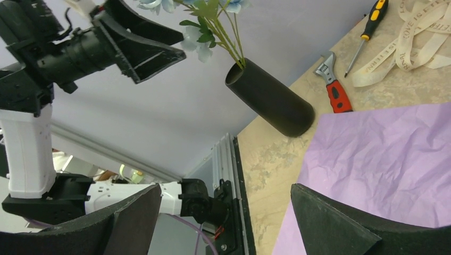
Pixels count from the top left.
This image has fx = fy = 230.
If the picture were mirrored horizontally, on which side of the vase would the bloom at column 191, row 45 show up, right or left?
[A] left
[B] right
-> [B]
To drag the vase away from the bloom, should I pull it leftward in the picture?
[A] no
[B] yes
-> [A]
